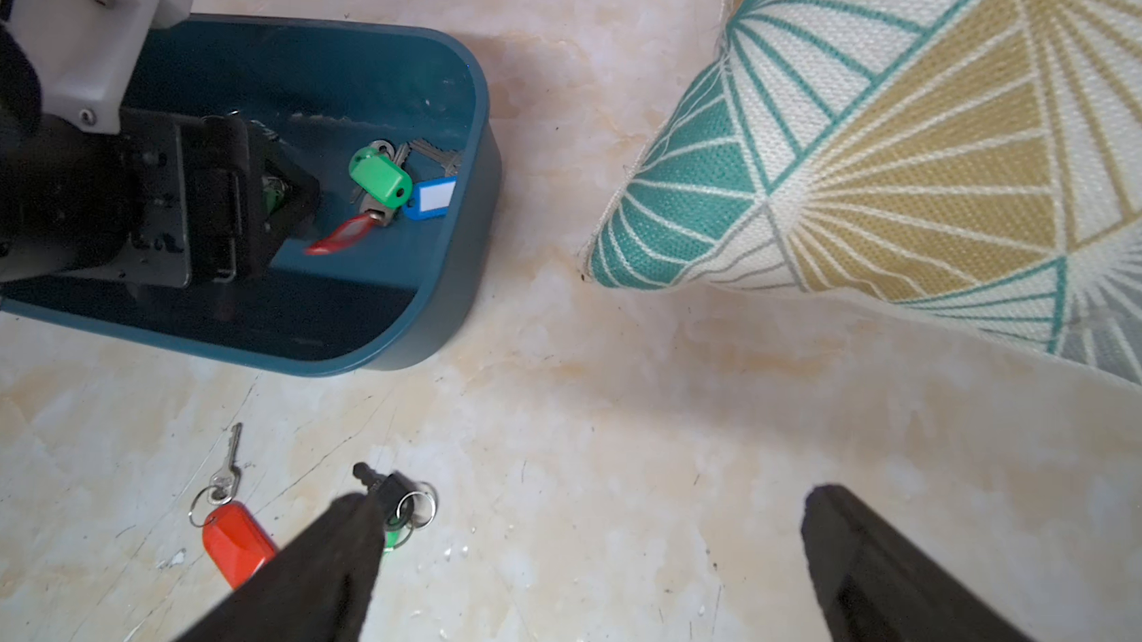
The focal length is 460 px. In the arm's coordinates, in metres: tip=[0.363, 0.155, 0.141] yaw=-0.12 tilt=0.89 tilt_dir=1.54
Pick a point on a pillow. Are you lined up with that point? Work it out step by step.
Pillow: pixel (948, 134)
Spot straight below the gripper: (620, 505)
Error right in the picture ≈ 0.096 m
Error up in the picture ≈ 0.089 m
Picture right, in the arm's axes = (cos(yaw), sin(yaw)) = (cos(-0.12), sin(-0.12)) = (0.993, -0.120)
Picture up, in the arm's axes = (-sin(yaw), cos(yaw)) = (0.120, 0.993)
Move = error right * picture right + error up * picture up = 0.096 * (0.993, -0.120) + 0.089 * (0.120, 0.993) = (0.106, 0.077) m
New position = tip + move = (0.363, 0.155) + (0.106, 0.077) = (0.469, 0.232) m
Distance to move = sqrt(0.106^2 + 0.077^2) = 0.131 m
Lined up (within 0.02 m)? 0.131 >= 0.02, so no
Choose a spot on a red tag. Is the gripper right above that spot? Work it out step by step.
Red tag: pixel (237, 543)
Spot straight below the gripper: (620, 505)
Error right in the picture ≈ -0.186 m
Error up in the picture ≈ -0.017 m
Picture right, in the arm's axes = (cos(yaw), sin(yaw)) = (cos(-0.12), sin(-0.12)) = (0.993, -0.120)
Picture up, in the arm's axes = (-sin(yaw), cos(yaw)) = (0.120, 0.993)
Move = error right * picture right + error up * picture up = -0.186 * (0.993, -0.120) + (-0.017) * (0.120, 0.993) = (-0.187, 0.005) m
New position = tip + move = (0.363, 0.155) + (-0.187, 0.005) = (0.176, 0.160) m
Distance to move = sqrt((-0.187)^2 + 0.005^2) = 0.187 m
Lined up (within 0.02 m)? 0.187 >= 0.02, so no
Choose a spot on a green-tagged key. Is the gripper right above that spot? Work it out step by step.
Green-tagged key: pixel (373, 172)
Spot straight below the gripper: (620, 505)
Error right in the picture ≈ -0.143 m
Error up in the picture ≈ 0.165 m
Picture right, in the arm's axes = (cos(yaw), sin(yaw)) = (cos(-0.12), sin(-0.12)) = (0.993, -0.120)
Picture up, in the arm's axes = (-sin(yaw), cos(yaw)) = (0.120, 0.993)
Move = error right * picture right + error up * picture up = -0.143 * (0.993, -0.120) + 0.165 * (0.120, 0.993) = (-0.122, 0.181) m
New position = tip + move = (0.363, 0.155) + (-0.122, 0.181) = (0.241, 0.336) m
Distance to move = sqrt((-0.122)^2 + 0.181^2) = 0.218 m
Lined up (within 0.02 m)? 0.218 >= 0.02, so no
